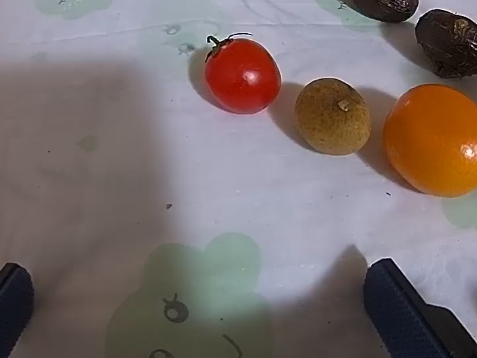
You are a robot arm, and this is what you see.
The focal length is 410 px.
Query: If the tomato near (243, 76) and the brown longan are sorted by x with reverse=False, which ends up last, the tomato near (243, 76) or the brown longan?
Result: The brown longan.
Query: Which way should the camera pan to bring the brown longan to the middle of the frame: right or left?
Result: Right.
